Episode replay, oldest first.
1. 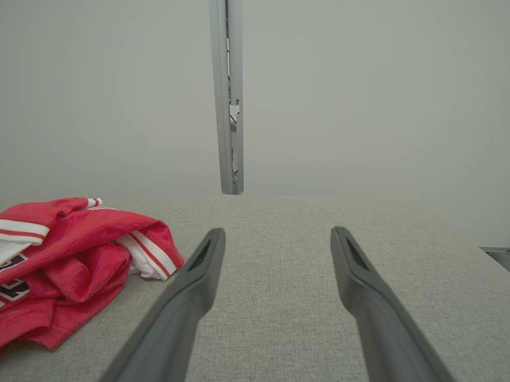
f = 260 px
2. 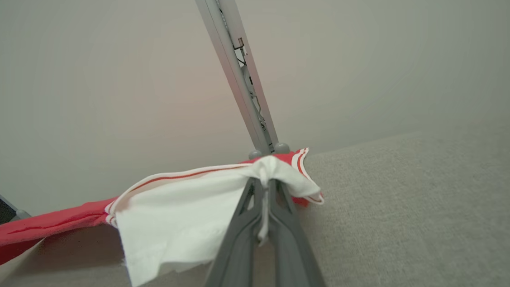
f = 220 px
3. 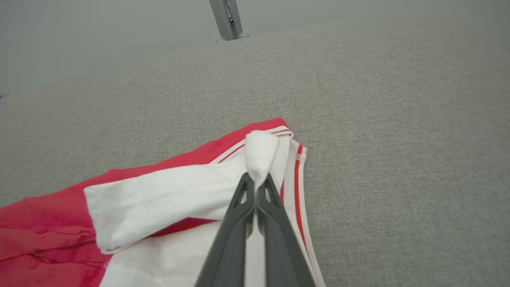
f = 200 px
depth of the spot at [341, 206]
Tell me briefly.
Looks like 0.148 m.

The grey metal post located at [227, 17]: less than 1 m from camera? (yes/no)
yes

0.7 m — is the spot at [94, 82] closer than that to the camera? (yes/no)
yes

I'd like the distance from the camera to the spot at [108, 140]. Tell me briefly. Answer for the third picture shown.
Roughly 0.225 m from the viewpoint.

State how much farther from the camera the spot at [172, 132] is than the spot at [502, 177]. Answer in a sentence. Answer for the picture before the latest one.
The gap is 0.358 m.

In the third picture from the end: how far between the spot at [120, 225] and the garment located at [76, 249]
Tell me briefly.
Best guess: 0.038 m.

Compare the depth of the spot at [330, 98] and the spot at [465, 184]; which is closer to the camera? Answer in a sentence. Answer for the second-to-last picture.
The spot at [465, 184] is in front.

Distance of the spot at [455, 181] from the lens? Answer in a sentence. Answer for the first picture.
It's 0.743 m away.

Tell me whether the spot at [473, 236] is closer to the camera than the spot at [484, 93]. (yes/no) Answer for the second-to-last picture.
yes

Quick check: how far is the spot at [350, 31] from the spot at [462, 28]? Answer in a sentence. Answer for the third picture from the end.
That's roughly 0.273 m.

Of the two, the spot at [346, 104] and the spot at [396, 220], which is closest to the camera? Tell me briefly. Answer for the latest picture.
The spot at [396, 220], by the look of it.

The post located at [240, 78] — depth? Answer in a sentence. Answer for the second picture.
The depth is 0.491 m.

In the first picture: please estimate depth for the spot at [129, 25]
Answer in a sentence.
It's about 0.610 m away.

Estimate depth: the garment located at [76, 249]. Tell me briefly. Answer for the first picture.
Depth: 0.224 m.

